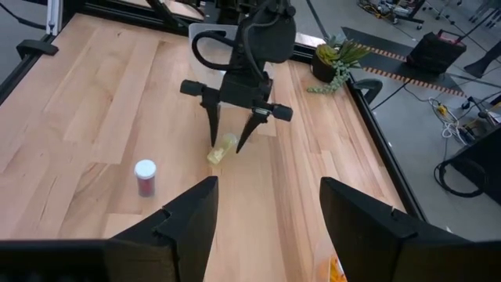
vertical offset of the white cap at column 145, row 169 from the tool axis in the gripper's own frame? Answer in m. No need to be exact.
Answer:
Go 0.09m down.
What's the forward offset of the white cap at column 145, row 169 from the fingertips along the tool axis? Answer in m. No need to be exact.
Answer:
0.20m more.
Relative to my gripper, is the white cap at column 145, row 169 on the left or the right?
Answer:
I'm going with left.
